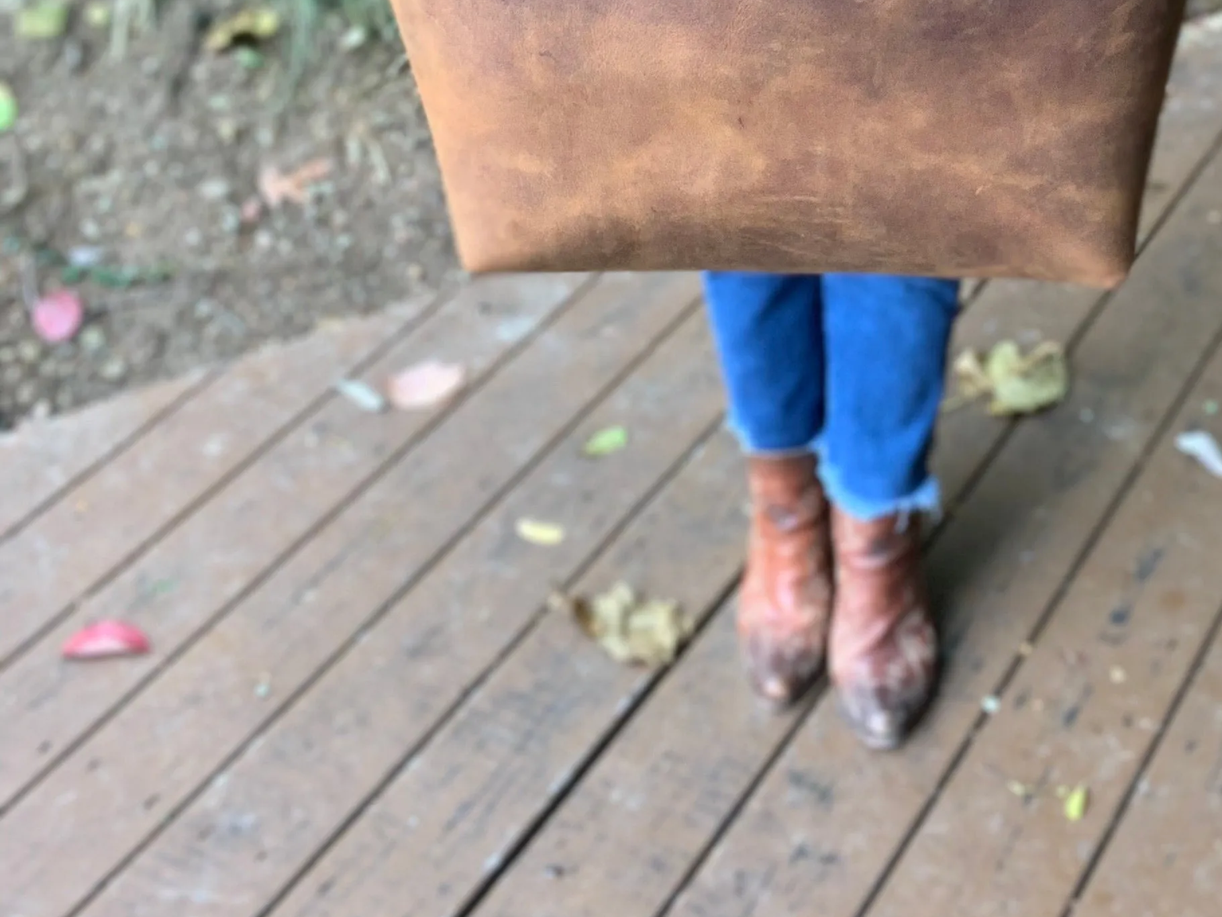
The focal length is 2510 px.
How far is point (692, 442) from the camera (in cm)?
269.1
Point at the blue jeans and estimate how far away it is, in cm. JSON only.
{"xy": [838, 376], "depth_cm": 230.7}
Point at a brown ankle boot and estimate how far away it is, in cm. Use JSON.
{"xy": [881, 627], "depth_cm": 238.0}
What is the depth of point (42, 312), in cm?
290.6
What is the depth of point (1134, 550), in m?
2.539
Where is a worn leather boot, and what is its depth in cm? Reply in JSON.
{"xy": [786, 576], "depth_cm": 243.7}
